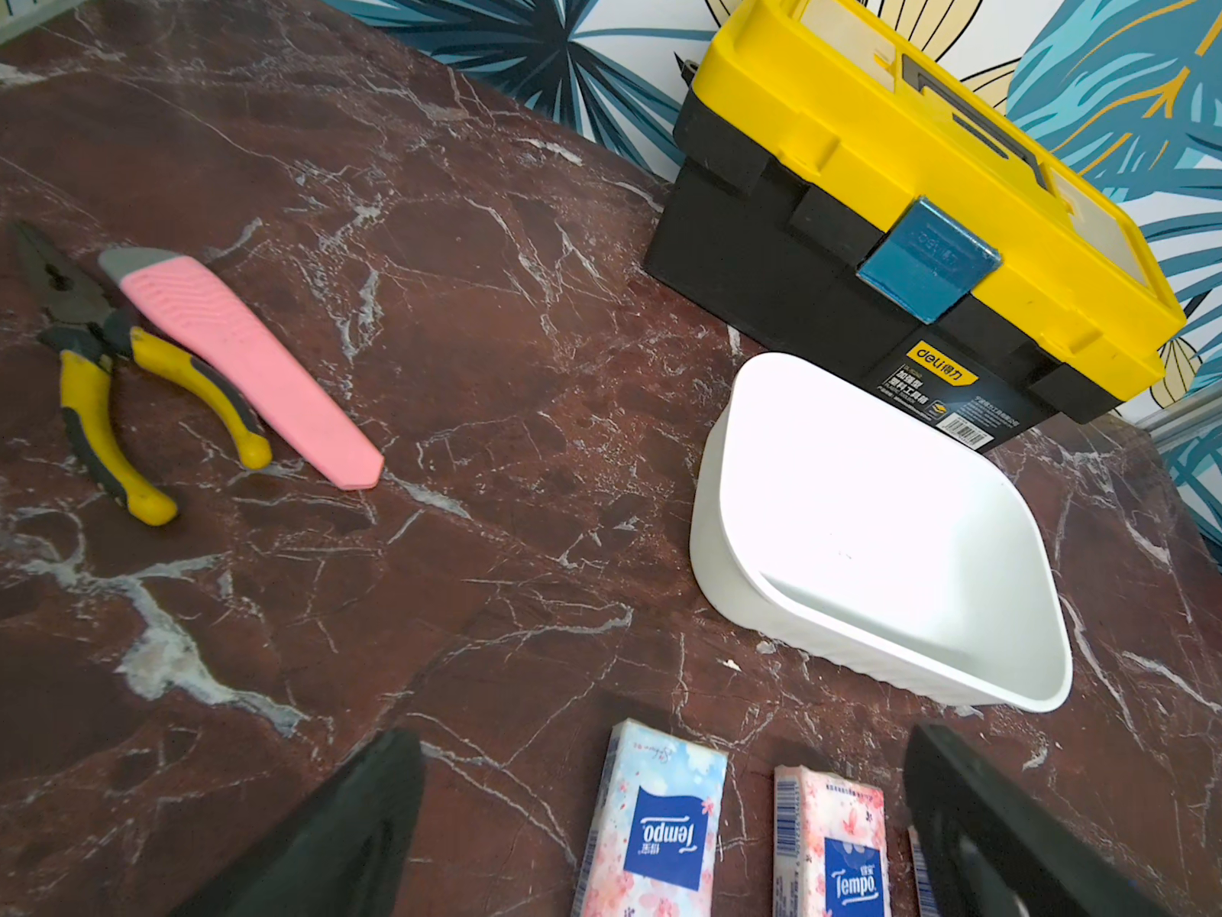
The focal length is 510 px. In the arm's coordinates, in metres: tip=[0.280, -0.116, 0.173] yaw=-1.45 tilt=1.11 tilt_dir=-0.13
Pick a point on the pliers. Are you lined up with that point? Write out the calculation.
Pliers: at (91, 335)
Where the gripper would land if lowered vertically: (493, 784)
Gap right in the image ≈ -0.200 m
Gap up in the image ≈ 0.153 m
Image right, in the arm's axes = (cos(yaw), sin(yaw)) = (cos(-1.45), sin(-1.45)) = (0.121, -0.993)
Image up, in the arm's axes = (-sin(yaw), cos(yaw)) = (0.993, 0.121)
Move = gap right × image right + gap up × image up = -0.200 × (0.121, -0.993) + 0.153 × (0.993, 0.121) = (0.128, 0.217) m
Goal = tip + move = (0.280, -0.116) + (0.128, 0.217) = (0.408, 0.101) m
Length of the move = √(0.128² + 0.217²) = 0.252 m
Lined up (within 0.02 m)? 0.252 ≥ 0.02, so no
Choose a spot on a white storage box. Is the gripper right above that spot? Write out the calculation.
White storage box: at (864, 539)
Where the gripper would land if lowered vertically: (493, 784)
Gap right in the image ≈ 0.235 m
Gap up in the image ≈ 0.146 m
Image right, in the arm's axes = (cos(yaw), sin(yaw)) = (cos(-1.45), sin(-1.45)) = (0.121, -0.993)
Image up, in the arm's axes = (-sin(yaw), cos(yaw)) = (0.993, 0.121)
Move = gap right × image right + gap up × image up = 0.235 × (0.121, -0.993) + 0.146 × (0.993, 0.121) = (0.173, -0.216) m
Goal = tip + move = (0.280, -0.116) + (0.173, -0.216) = (0.453, -0.332) m
Length of the move = √(0.173² + (-0.216)²) = 0.277 m
Lined up (within 0.02 m)? 0.277 ≥ 0.02, so no
